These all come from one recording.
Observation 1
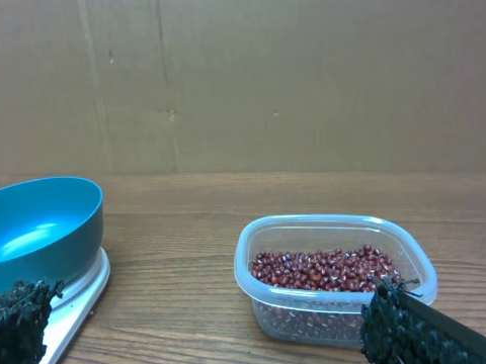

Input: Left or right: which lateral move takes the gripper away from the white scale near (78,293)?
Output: right
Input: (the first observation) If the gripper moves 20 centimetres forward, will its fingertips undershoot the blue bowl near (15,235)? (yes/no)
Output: Yes
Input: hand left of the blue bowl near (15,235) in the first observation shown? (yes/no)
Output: No
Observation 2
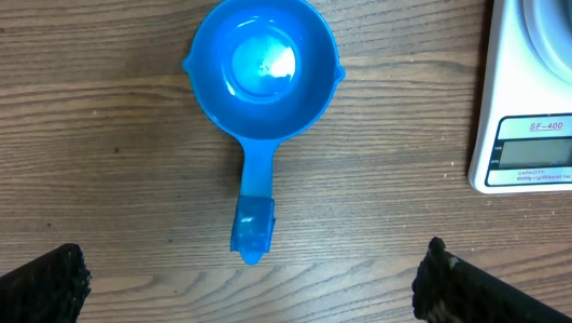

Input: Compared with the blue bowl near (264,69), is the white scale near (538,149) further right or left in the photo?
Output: right
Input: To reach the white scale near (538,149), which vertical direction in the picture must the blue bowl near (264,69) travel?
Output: down
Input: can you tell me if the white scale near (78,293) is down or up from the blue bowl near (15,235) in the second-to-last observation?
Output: down
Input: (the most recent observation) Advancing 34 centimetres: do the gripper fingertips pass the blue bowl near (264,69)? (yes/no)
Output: Yes
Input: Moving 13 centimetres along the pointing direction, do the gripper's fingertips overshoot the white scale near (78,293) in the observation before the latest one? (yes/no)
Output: No
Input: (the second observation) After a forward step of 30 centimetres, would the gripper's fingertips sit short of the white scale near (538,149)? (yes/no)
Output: No
